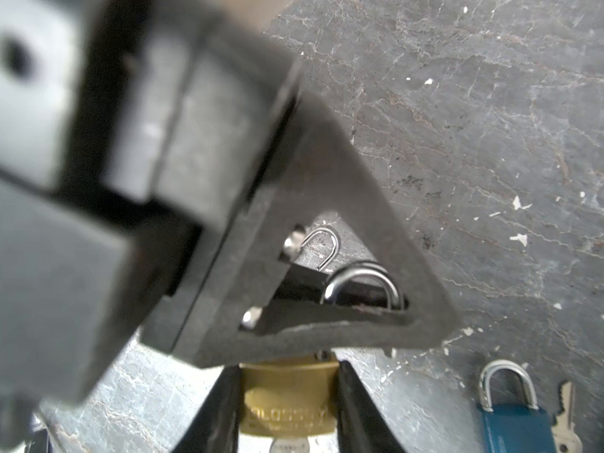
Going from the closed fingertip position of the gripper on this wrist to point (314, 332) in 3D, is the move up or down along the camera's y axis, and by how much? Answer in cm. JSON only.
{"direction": "up", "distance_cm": 2.3}

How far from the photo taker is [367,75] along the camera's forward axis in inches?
8.81

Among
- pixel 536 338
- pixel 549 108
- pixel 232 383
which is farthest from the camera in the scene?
pixel 549 108

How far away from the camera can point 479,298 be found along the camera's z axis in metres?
0.187

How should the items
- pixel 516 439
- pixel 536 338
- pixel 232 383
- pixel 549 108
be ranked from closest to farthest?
pixel 232 383, pixel 516 439, pixel 536 338, pixel 549 108

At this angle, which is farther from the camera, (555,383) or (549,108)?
(549,108)

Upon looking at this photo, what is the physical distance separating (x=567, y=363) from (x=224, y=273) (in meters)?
0.239

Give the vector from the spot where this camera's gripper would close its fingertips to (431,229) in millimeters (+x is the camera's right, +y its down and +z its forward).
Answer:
(104, -48, 104)

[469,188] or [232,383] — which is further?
[469,188]

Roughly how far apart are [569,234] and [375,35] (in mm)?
209

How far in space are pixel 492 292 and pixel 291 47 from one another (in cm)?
25.3

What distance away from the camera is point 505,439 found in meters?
0.161

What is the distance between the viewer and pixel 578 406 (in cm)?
17.3

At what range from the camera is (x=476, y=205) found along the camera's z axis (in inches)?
7.79

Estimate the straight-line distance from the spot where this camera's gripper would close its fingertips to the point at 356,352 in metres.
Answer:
0.110

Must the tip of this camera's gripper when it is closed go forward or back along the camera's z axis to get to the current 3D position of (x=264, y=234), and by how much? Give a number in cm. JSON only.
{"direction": "back", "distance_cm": 4.2}

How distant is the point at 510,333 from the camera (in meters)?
0.182

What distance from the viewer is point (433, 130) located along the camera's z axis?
0.210 meters

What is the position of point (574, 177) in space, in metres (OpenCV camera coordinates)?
(0.196, -0.033, 0.195)

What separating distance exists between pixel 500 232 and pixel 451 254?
0.037 meters

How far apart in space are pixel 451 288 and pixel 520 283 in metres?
0.045

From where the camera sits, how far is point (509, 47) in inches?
8.50

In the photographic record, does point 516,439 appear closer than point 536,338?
Yes

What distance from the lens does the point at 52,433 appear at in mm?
197

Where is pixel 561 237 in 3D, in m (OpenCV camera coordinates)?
(0.182, 0.007, 0.189)

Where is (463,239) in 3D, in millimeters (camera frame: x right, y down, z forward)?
(119, 9, 195)

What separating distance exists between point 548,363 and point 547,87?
0.190 meters
